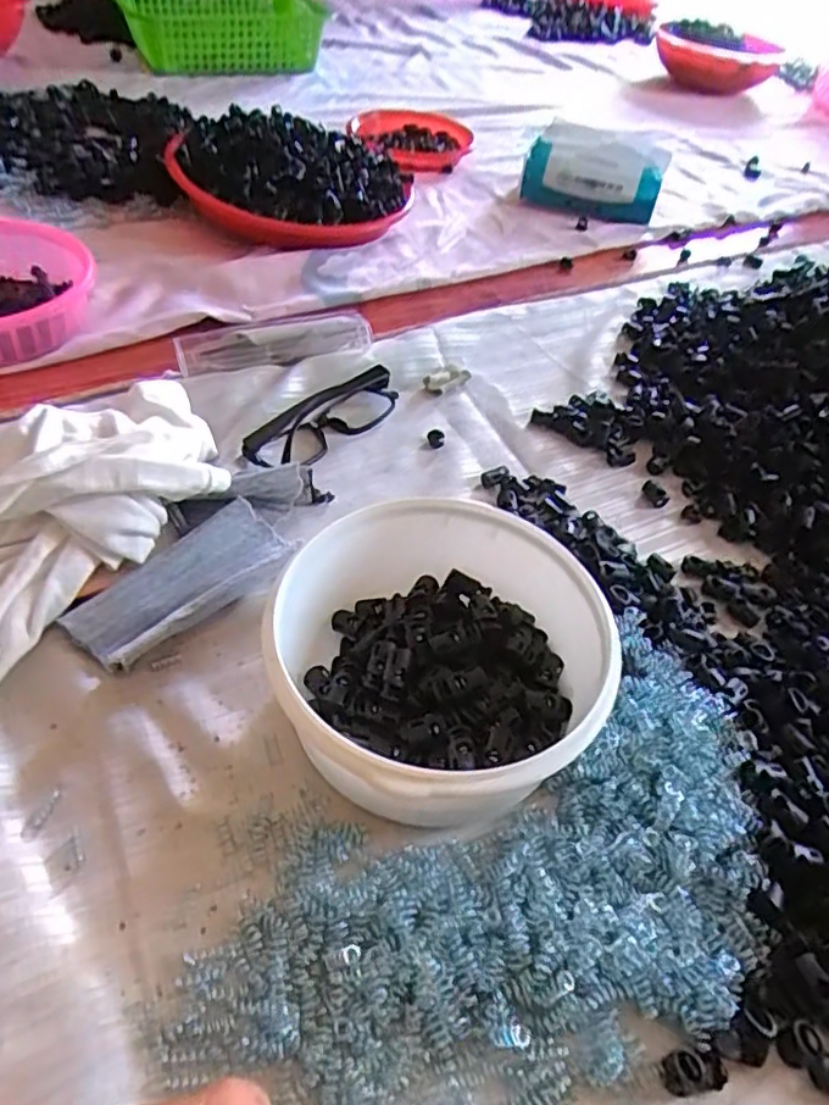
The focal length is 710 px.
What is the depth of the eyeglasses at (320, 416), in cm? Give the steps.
Edges: (244, 460), (390, 374)
Physical size: about 12.6 cm
Apparent size = sqrt((390 - 244)^2 + (460 - 374)^2) = 169 px
Depth = focal length * physical size / apparent size = 710 * 12.6 / 169 = 52.9 cm
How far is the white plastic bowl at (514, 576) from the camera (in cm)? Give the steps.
Edges: (264, 663), (622, 663)
Physical size: about 17.7 cm
Apparent size = 622 - 264 = 358 px
Depth = focal length * physical size / apparent size = 710 * 17.7 / 358 = 35.1 cm
